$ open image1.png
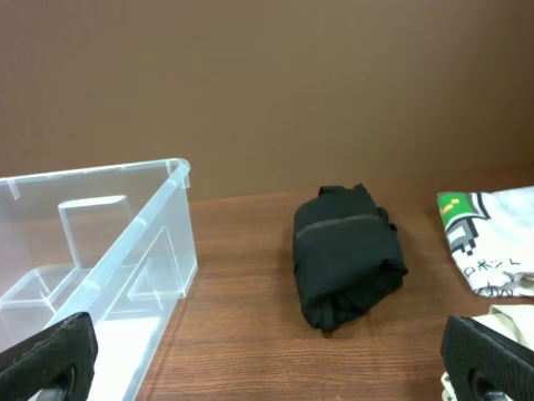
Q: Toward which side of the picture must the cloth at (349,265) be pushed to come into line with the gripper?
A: left
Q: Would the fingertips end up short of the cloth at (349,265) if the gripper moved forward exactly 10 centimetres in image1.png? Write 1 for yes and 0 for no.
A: 1
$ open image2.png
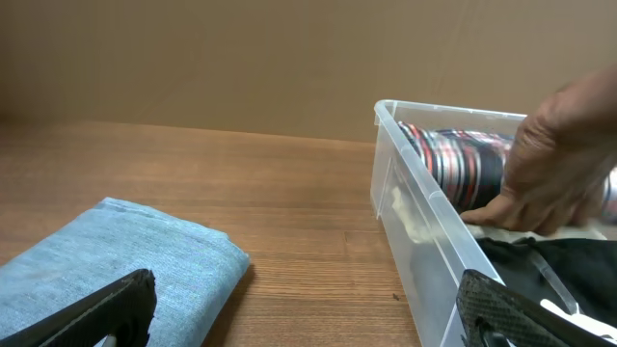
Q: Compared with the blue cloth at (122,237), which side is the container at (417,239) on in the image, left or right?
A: right
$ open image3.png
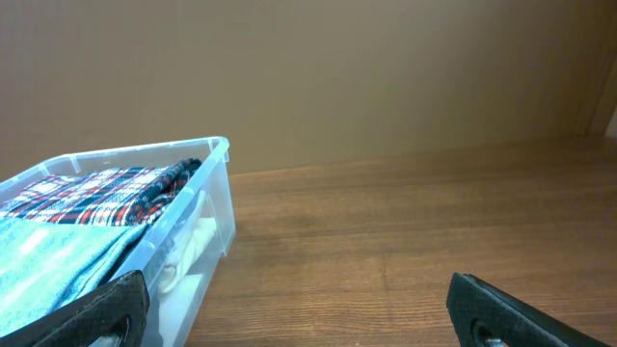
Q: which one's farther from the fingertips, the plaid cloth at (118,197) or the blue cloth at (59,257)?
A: plaid cloth
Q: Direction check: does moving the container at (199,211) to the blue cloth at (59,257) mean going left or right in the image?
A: left
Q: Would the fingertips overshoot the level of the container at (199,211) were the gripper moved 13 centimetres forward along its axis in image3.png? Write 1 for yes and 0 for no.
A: 0
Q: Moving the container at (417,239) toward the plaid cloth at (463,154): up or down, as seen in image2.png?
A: up
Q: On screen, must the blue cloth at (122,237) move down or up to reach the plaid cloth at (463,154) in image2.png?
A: up
